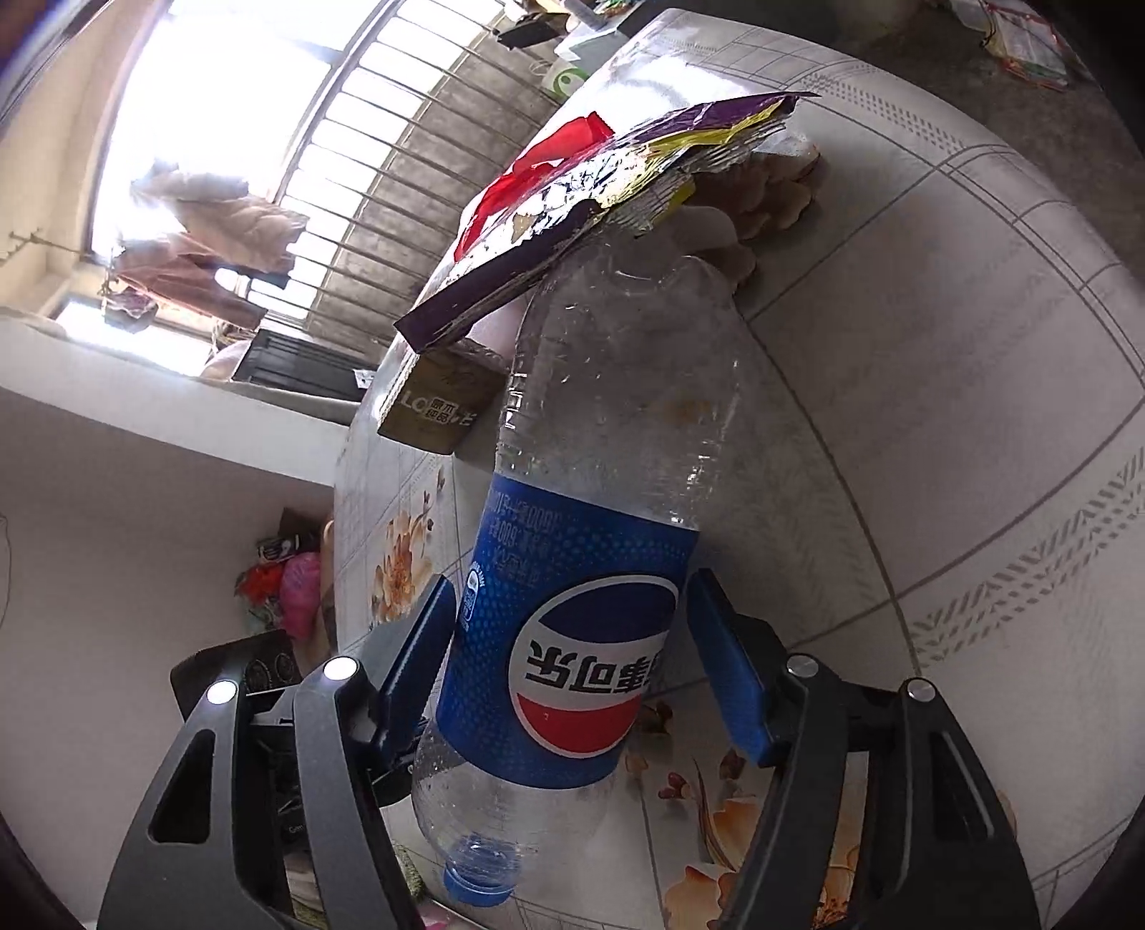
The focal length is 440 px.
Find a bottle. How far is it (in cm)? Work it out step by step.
Pixel: (622, 395)
Endpoints: (475, 548), (678, 597)
Apparent size = sqrt((678 - 475)^2 + (597 - 548)^2) = 209 px
True size: about 5.3 cm
Depth = focal length * true size / apparent size = 440 * 5.3 / 209 = 11.2 cm
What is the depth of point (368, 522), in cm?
41.8
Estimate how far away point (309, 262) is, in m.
1.861
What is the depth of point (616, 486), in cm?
10.0
